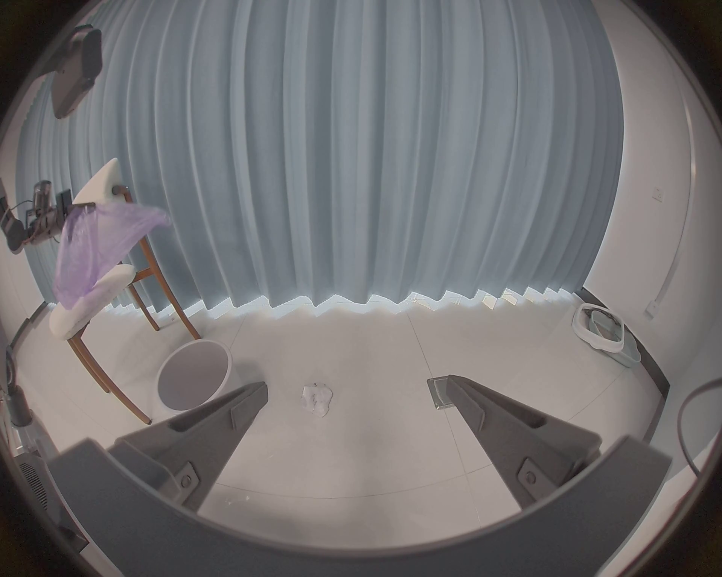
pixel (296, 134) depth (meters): 0.534
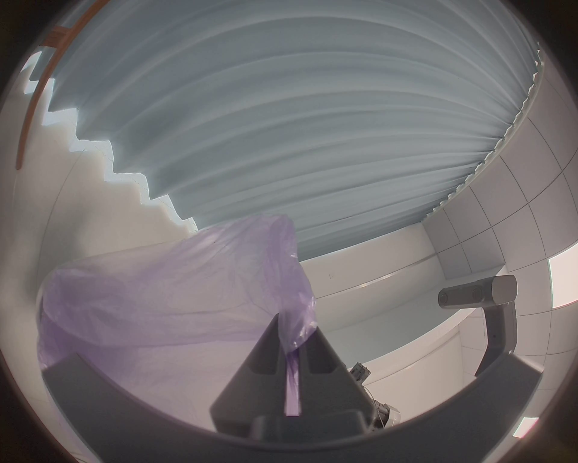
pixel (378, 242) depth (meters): 1.989
